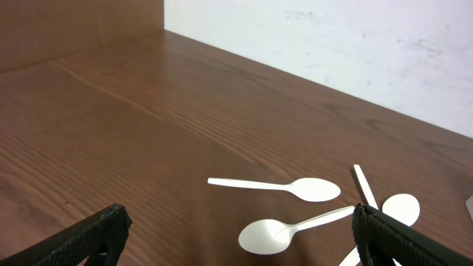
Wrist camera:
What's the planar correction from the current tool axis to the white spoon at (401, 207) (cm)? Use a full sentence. In the end effector's frame, pointing the fingers straight at the white spoon at (401, 207) calls for a shift of 21.4 centimetres right and 15.1 centimetres down.
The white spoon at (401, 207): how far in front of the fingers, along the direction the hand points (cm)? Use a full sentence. The axial distance from the jaws to the white spoon at (401, 207) is 16.6 centimetres.
